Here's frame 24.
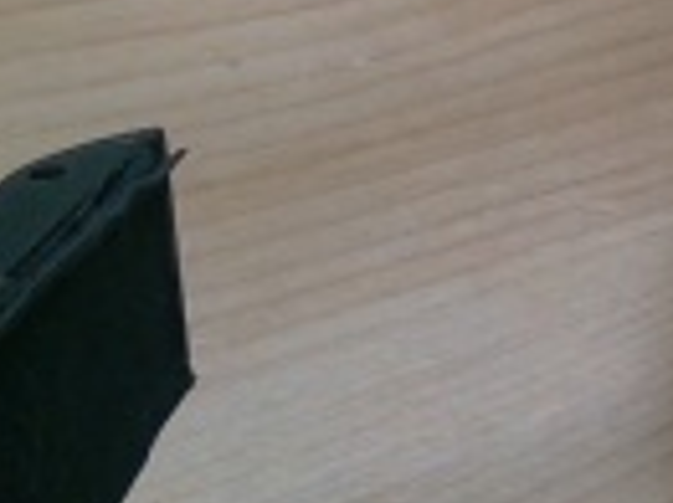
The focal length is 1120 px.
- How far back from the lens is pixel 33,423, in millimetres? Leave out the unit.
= 76
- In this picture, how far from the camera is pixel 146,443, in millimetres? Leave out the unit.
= 91
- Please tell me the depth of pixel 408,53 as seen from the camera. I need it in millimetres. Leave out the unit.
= 184
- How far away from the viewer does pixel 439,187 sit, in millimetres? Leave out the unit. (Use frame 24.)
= 172
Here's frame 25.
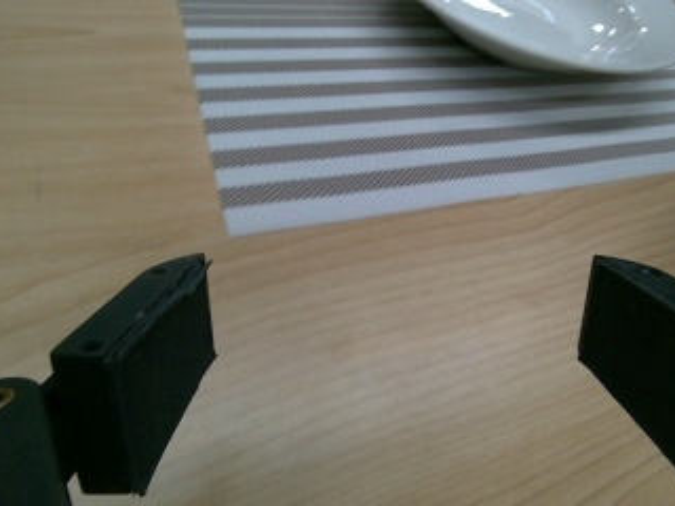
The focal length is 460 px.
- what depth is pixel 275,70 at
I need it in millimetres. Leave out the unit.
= 247
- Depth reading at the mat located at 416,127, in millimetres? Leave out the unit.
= 237
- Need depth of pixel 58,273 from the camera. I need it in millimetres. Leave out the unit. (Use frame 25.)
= 160
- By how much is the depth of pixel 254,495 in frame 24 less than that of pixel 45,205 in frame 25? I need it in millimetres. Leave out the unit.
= 27
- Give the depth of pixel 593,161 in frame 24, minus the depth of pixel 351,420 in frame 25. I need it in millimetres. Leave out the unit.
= 31
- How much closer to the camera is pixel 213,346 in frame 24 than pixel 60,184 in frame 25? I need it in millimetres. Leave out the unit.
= 24
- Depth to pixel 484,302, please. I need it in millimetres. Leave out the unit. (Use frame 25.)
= 180
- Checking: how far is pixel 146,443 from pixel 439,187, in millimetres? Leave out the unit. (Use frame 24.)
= 90
